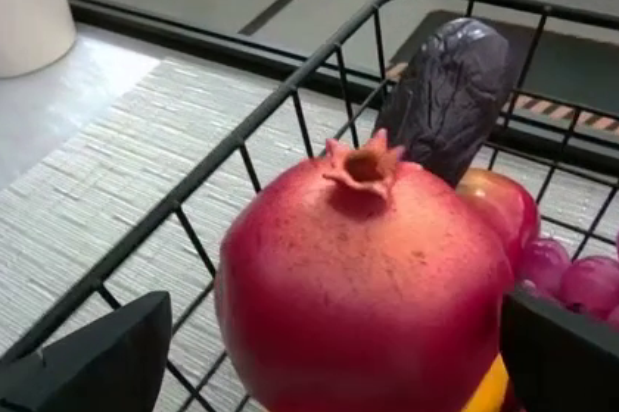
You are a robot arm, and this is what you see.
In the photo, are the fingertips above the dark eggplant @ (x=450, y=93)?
no
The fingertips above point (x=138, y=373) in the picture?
yes
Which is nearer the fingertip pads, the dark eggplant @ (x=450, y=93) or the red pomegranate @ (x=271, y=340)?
red pomegranate
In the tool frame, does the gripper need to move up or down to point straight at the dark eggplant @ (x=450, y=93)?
up
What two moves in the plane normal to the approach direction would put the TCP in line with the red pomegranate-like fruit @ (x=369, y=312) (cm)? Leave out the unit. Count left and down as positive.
[-0.4, -0.6]
